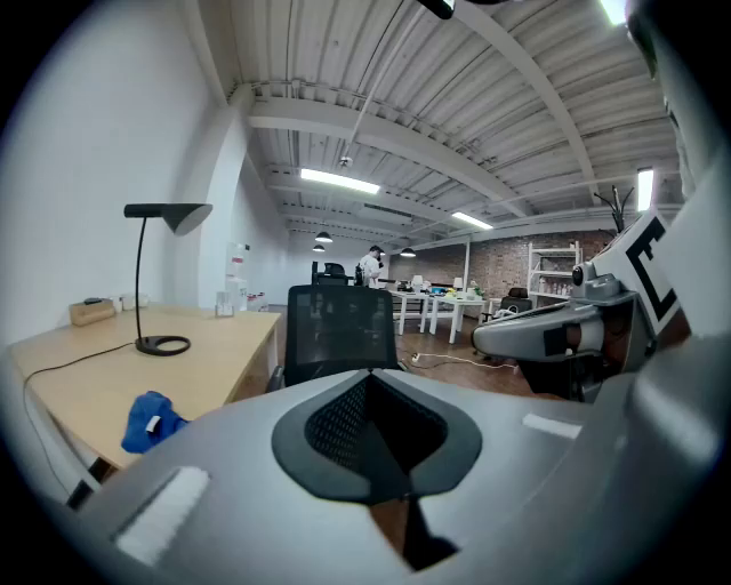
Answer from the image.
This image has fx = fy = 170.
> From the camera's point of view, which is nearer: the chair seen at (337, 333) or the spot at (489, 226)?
The chair seen at (337, 333), I think.
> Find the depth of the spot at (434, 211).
Around 421.2 cm.
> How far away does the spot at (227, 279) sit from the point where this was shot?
Roughly 173.2 cm from the viewpoint.
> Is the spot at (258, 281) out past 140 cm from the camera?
yes
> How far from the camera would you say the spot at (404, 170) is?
Somewhere near 274.7 cm.
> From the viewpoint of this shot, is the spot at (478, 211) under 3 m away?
no
